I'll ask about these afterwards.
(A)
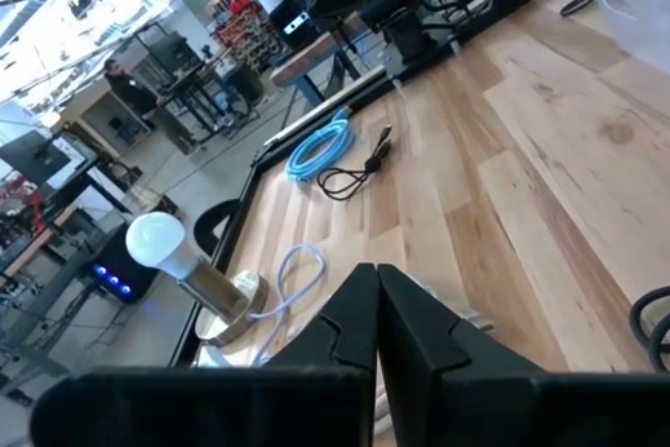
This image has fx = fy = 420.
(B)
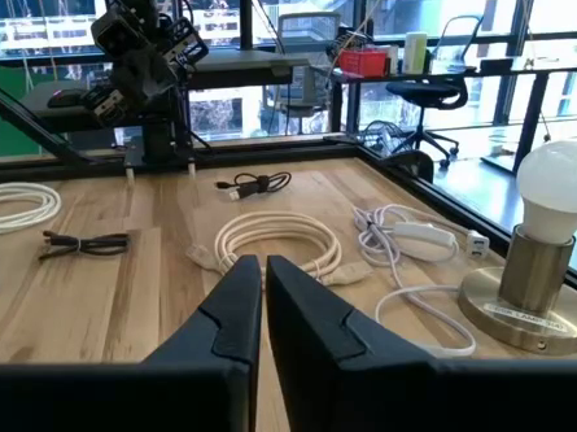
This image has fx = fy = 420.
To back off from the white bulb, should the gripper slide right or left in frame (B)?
left
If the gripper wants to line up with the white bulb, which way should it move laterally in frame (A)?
left
